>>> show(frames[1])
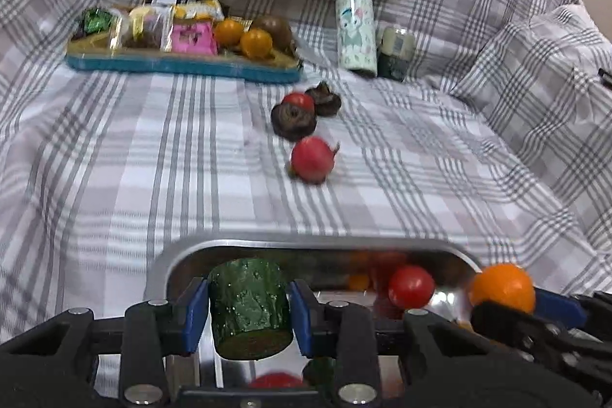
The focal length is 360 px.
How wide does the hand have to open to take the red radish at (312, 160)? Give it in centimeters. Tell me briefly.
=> I'd estimate 3.7 centimeters.
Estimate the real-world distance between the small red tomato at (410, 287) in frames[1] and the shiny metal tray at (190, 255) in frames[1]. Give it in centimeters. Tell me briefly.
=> About 15.2 centimeters, straight-line.
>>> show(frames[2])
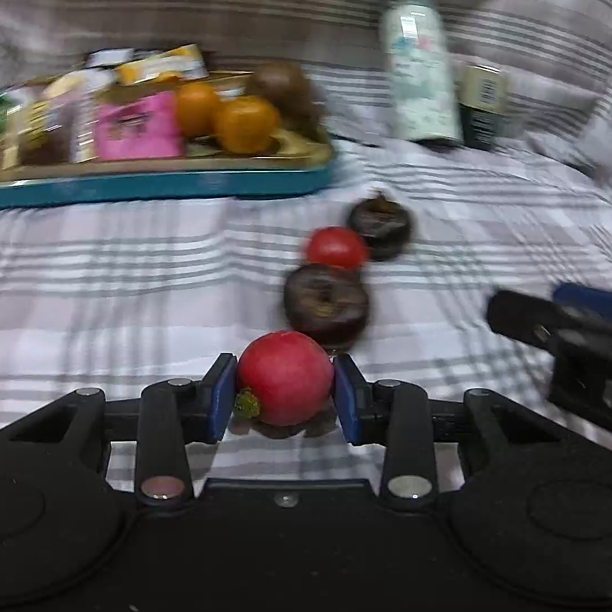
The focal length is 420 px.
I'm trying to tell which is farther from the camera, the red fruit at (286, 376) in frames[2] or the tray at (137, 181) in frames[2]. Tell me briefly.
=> The farther one is the tray.
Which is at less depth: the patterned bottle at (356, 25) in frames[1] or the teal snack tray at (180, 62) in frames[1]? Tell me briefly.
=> I'd say the teal snack tray.
